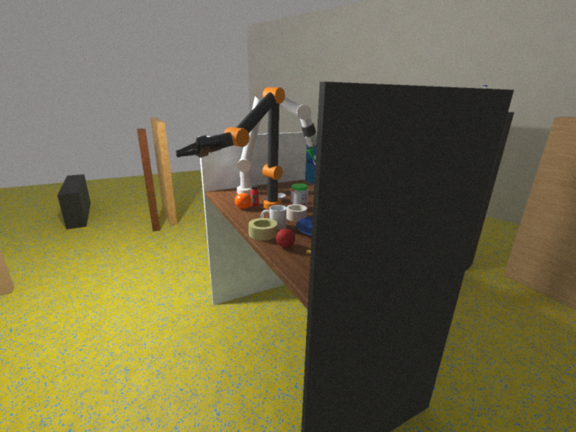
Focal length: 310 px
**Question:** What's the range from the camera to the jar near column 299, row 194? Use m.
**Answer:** I'd estimate 1.47 m.

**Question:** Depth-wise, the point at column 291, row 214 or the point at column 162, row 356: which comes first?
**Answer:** the point at column 291, row 214

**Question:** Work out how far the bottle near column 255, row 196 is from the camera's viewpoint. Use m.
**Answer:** It's roughly 1.55 m from the lens.

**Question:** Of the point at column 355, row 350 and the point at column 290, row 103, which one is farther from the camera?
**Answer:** My answer is the point at column 290, row 103.

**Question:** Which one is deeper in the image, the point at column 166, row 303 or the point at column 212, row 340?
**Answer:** Looks like the point at column 166, row 303.

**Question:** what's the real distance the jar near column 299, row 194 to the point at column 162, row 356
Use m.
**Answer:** Close to 1.14 m.

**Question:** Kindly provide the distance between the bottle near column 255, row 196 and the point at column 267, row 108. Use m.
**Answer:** Looks like 0.44 m.

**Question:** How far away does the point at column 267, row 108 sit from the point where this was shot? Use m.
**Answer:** It's roughly 1.29 m from the lens.

